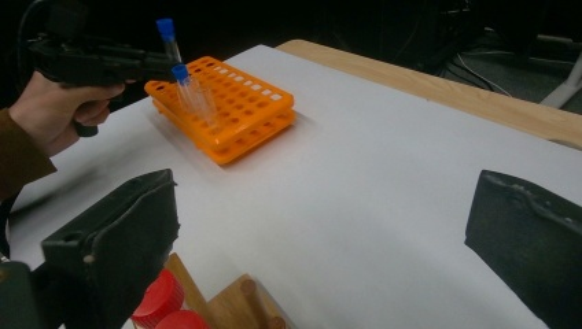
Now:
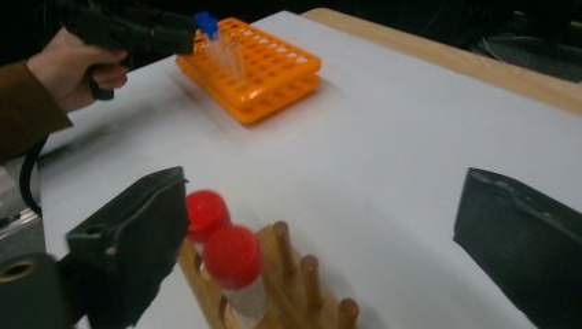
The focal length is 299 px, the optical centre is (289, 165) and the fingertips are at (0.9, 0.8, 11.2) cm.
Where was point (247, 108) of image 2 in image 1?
[223, 149]
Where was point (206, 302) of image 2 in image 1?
out of view
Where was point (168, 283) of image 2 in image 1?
out of view
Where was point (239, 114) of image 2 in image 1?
[215, 155]
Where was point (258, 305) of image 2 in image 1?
out of view
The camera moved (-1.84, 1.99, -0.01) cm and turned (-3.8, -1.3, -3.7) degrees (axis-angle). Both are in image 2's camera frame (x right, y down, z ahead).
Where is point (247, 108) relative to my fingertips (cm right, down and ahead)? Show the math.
Match in image 1: (223, 149)
Lens distortion: small
Without the rotation = (223, 149) rotated by (3.8, 1.3, 3.7) degrees = (232, 125)
Disparity in y = 125 - 108 = 17 px
Pixels from centre = 125 - 165 = -40 px
Depth = (focal length * move down - pixels from centre * move ahead) / disparity = (299 * 1.99 - (-40) * (-0.01)) / 17 = (595.01 - 0.4) / 17 = 594.61 / 17 = 35.0 cm
Right of the camera = (x - centre x) * depth / focal length = (247 - 289) * 35.0 / 299 = -4.9 cm
Down from the camera = (y - centre y) * depth / focal length = (108 - 165) * 35.0 / 299 = -6.7 cm
Offset = (right, down, depth) - fingertips = (-4.9, -6.7, 35.0) - (0.9, 0.8, 11.2) = (-5.8, -7.5, 23.8) cm
Would closing now pinch that exact spot? no
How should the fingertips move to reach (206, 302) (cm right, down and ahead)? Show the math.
Match in image 1: out of view, so can't triangulate
Estimated depth: about 14.0 cm
Right of the camera = (x - centre x) * depth / focal length = (206 - 289) * 14.0 / 299 = -3.9 cm
Down from the camera = (y - centre y) * depth / focal length = (302 - 165) * 14.0 / 299 = 6.4 cm
Offset = (right, down, depth) - fingertips = (-3.9, 6.4, 14.0) - (0.9, 0.8, 11.2) = (-4.8, 5.6, 2.8) cm
Would closing now pinch that exact spot? no
